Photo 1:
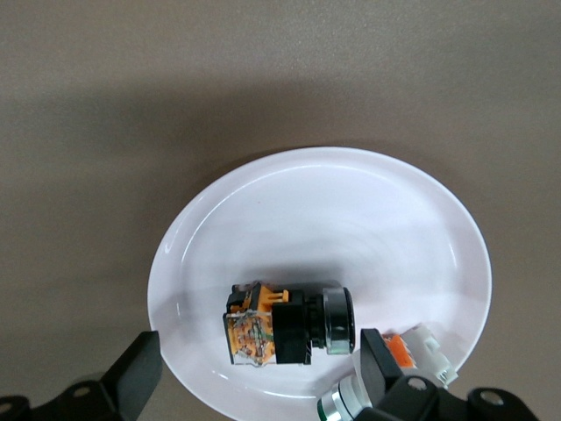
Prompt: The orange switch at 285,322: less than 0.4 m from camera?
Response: Yes.

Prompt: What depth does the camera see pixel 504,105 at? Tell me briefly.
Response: Pixel 504,105 sits about 0.165 m away.

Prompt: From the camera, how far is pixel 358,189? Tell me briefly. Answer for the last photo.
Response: The camera is 0.175 m from pixel 358,189.

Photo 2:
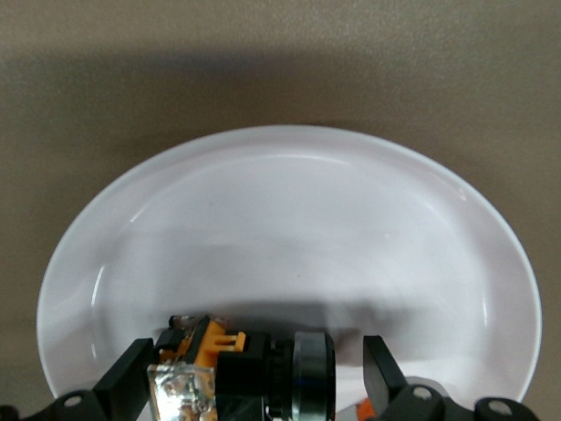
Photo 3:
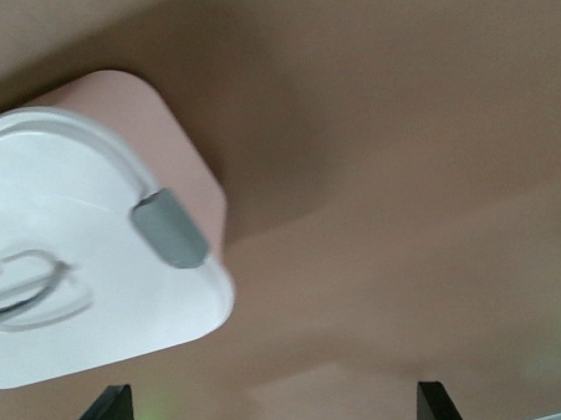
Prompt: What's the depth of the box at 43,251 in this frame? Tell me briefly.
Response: It's about 0.374 m away.

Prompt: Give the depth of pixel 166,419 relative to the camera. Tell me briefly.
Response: About 0.842 m.

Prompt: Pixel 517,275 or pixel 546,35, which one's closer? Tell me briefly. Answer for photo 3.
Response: The nearer one is pixel 546,35.

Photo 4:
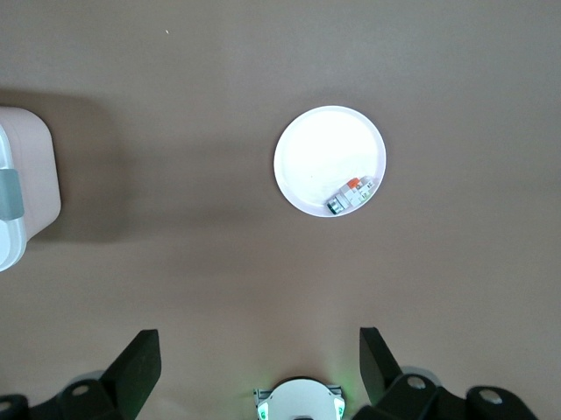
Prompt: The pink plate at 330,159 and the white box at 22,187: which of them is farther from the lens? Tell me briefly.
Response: The pink plate sits farther back.

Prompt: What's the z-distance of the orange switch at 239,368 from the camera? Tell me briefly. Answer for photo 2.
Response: The depth is 0.124 m.

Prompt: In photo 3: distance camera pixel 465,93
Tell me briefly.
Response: Close to 0.432 m.

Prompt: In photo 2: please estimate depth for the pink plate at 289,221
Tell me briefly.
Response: 0.128 m, roughly.

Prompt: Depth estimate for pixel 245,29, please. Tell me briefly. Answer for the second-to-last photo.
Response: 0.412 m from the camera.

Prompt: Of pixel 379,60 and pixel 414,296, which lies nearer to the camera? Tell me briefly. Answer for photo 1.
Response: Should be pixel 379,60.

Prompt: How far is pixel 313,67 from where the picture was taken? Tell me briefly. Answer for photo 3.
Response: Approximately 0.428 m.

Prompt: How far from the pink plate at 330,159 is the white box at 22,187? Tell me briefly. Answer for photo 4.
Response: It's about 0.453 m.

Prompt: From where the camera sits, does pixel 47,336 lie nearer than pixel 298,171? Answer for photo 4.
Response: No.

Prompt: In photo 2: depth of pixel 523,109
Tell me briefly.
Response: Depth: 0.116 m.

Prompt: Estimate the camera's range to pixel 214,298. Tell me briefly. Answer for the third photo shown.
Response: I'd say 0.396 m.

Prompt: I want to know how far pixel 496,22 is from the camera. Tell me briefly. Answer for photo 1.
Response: Roughly 0.152 m from the viewpoint.

